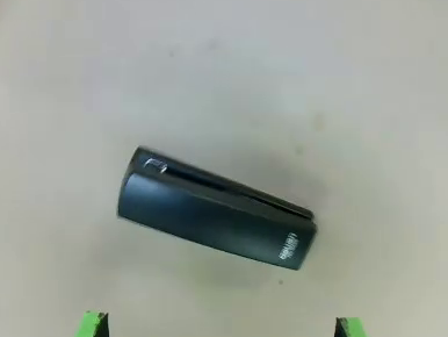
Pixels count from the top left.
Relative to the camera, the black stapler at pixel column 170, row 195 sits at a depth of 219 millimetres.
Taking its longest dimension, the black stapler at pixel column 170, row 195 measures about 110 millimetres.
